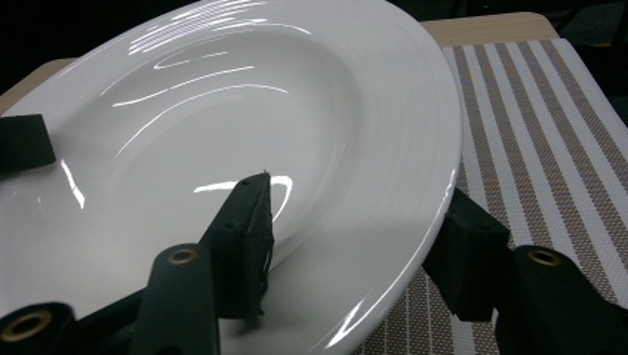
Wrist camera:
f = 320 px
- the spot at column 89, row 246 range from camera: 5 inches
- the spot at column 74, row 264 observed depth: 5 inches
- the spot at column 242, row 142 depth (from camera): 6 inches
